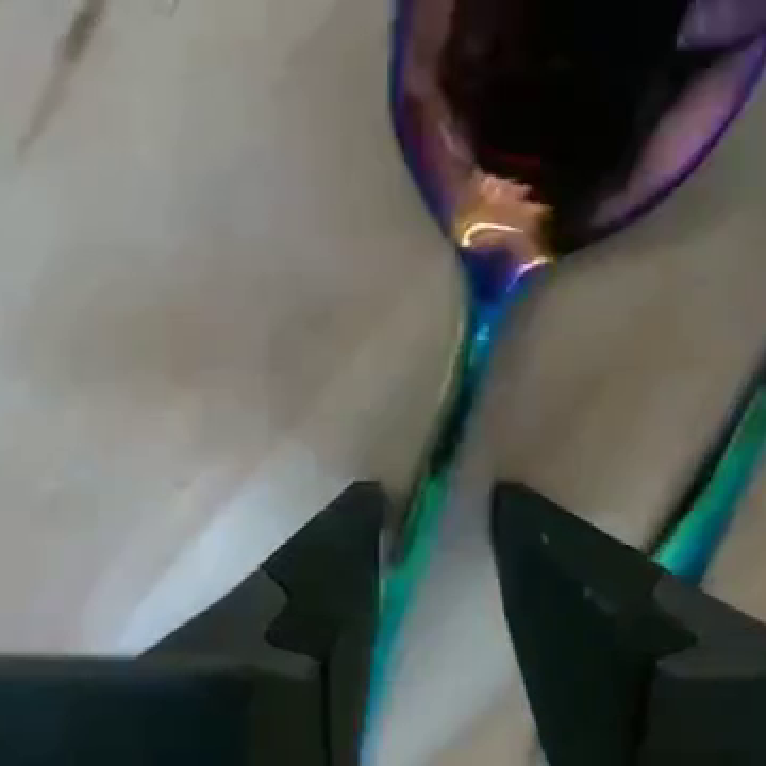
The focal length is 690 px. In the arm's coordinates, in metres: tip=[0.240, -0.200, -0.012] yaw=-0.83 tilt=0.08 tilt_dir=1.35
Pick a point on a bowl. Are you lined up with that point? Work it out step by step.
Bowl: at (584, 107)
Where the gripper would land: (436, 477)
Offset right in the image ~ 0.019 m
Offset up in the image ~ 0.059 m
Image right, in the arm's axes = (cos(yaw), sin(yaw)) = (cos(-0.83), sin(-0.83)) = (0.675, -0.738)
Image up, in the arm's axes = (-sin(yaw), cos(yaw)) = (0.738, 0.675)
Move = offset right * image right + offset up * image up = 0.019 * (0.675, -0.738) + 0.059 * (0.738, 0.675) = (0.056, 0.026) m
Target = tip + move = (0.240, -0.200) + (0.056, 0.026) = (0.296, -0.174) m
Length of the move = sqrt(0.056**2 + 0.026**2) = 0.062 m
Lined up (within 0.02 m)? 0.062 >= 0.02, so no
